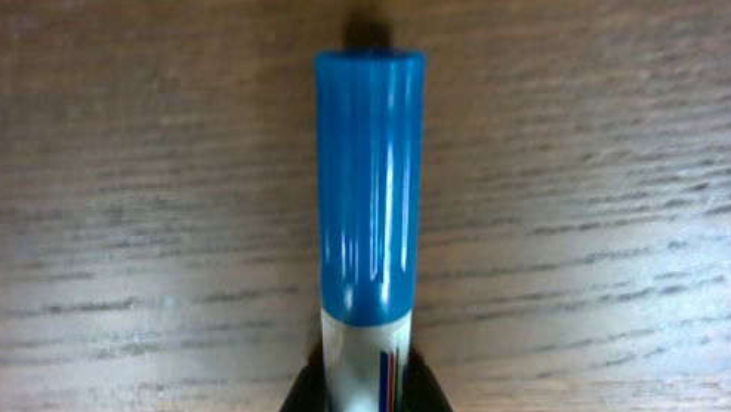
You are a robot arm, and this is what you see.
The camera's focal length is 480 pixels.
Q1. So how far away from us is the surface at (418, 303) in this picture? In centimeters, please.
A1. ~8.8 centimeters

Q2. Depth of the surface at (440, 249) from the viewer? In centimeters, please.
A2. ~8.3 centimeters

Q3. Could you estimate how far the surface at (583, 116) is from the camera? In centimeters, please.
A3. ~7.3 centimeters

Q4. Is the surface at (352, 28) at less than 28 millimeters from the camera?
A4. no

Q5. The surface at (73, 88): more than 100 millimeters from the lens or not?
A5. no

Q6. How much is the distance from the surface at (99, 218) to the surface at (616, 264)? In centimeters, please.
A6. ~9.0 centimeters

